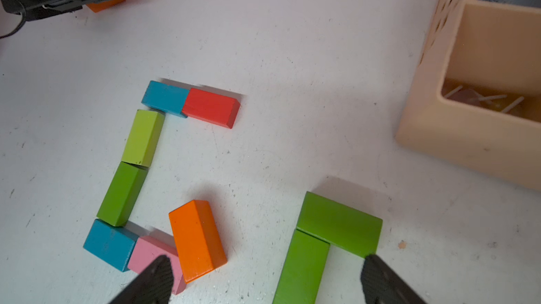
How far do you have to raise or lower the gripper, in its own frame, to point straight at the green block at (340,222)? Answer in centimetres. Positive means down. +5.0
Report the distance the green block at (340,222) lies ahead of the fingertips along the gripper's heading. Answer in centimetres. 7.2
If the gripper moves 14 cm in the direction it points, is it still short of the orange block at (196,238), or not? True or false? False
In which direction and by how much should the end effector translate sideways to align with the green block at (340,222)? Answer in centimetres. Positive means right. +5.4
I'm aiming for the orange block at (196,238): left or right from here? left
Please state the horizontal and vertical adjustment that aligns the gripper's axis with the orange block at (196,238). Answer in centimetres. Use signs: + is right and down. -6.6, +8.1
